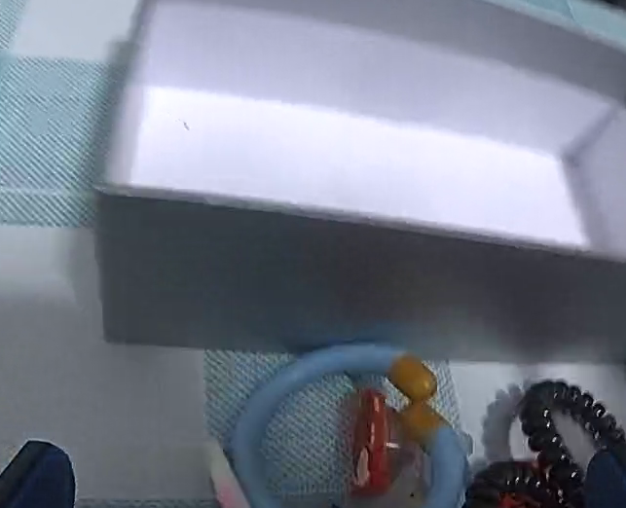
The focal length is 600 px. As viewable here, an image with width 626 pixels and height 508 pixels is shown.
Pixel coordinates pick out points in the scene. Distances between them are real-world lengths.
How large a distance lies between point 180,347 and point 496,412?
3.62 inches

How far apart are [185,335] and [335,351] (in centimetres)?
3.8

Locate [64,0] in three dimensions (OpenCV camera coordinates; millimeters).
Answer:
(-98, -100, 207)

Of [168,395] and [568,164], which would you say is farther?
[568,164]

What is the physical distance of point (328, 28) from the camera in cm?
18.0

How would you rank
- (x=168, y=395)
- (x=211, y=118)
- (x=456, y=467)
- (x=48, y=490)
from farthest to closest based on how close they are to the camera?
(x=211, y=118) > (x=168, y=395) > (x=456, y=467) > (x=48, y=490)

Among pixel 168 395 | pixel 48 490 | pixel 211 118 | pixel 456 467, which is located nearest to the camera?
pixel 48 490

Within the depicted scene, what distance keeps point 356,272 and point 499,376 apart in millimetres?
77

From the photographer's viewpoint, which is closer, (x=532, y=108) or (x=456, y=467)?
(x=456, y=467)

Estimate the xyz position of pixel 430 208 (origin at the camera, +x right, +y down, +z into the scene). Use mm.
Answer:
(39, -15, 199)

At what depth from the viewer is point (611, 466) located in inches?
3.58

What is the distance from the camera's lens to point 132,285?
12.2 cm

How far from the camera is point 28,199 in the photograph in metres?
0.16

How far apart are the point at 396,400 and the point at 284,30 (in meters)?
0.12

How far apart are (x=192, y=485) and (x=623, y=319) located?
12.4 cm

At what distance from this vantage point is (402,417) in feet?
0.45

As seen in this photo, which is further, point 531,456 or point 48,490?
point 531,456

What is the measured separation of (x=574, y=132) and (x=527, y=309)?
11.3cm

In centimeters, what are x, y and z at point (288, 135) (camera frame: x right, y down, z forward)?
(-0.8, -4.0, 19.8)

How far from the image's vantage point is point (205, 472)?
0.14 m

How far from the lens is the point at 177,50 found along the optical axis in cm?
18.1

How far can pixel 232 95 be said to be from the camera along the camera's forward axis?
19.9 centimetres

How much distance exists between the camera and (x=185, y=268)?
0.12 metres
